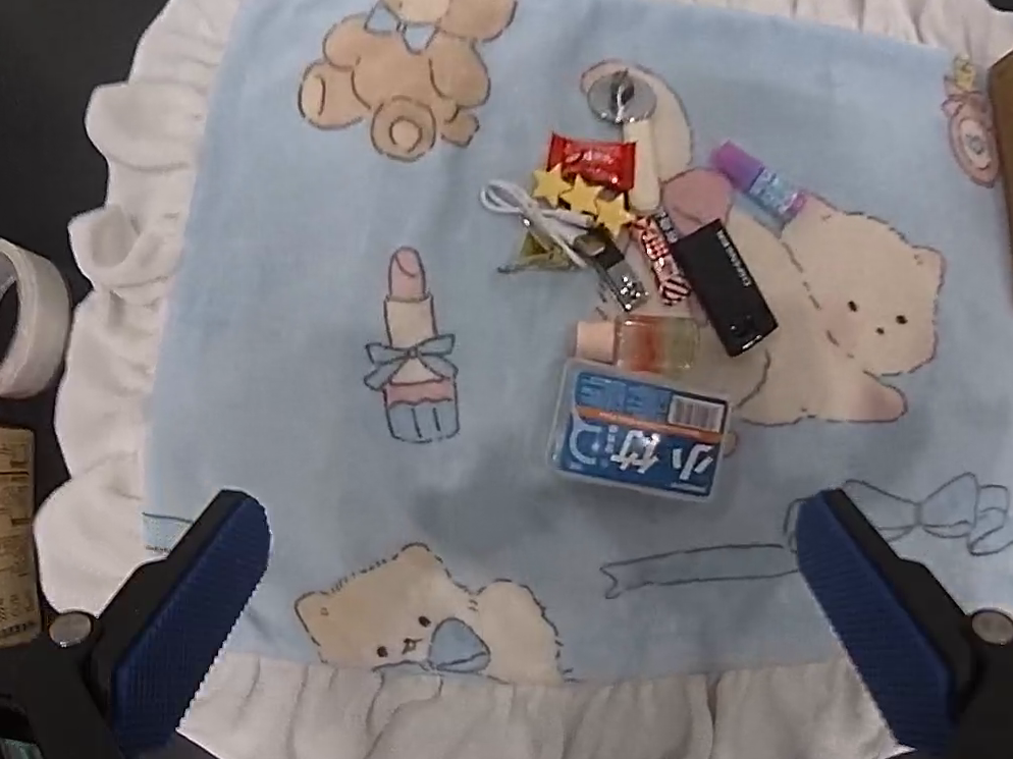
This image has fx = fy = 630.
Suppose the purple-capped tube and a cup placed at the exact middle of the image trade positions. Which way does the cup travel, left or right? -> Right.
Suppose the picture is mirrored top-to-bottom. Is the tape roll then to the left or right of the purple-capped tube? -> Left.
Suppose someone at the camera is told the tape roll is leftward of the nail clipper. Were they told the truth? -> Yes.
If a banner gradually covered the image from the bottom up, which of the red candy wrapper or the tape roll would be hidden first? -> The tape roll.
